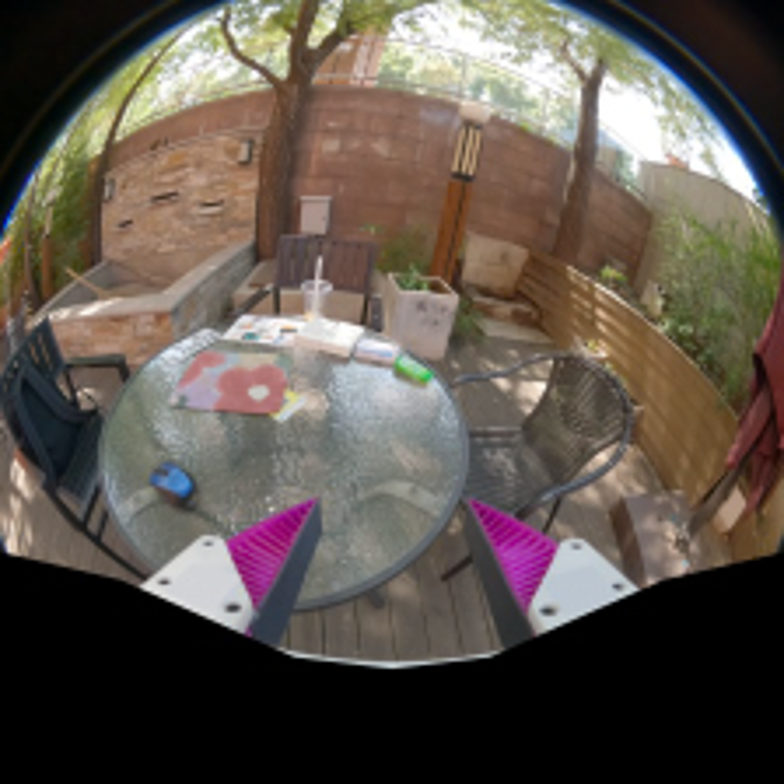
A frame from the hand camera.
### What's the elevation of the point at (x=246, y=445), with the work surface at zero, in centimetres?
0.0cm

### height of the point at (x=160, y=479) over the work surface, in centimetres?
2.5cm

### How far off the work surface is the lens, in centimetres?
40.4cm

